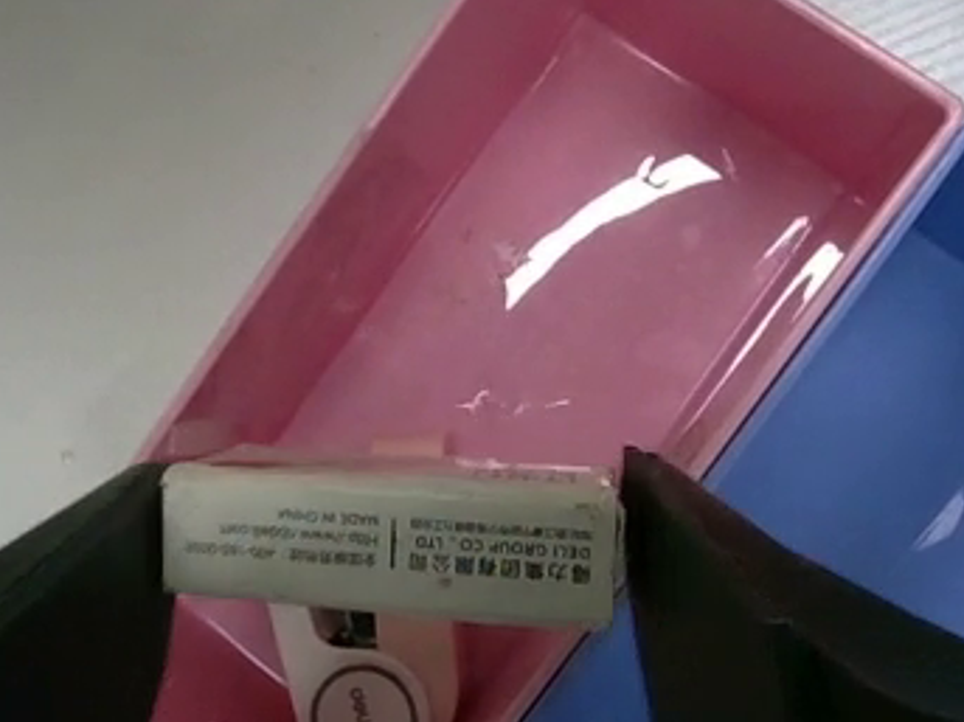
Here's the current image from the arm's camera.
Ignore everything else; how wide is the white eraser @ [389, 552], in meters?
0.017
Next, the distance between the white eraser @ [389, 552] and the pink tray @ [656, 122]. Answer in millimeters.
135
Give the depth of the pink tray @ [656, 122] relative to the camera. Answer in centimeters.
23.1
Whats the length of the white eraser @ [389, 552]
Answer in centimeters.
5.5
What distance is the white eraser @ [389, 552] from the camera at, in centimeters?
12.7
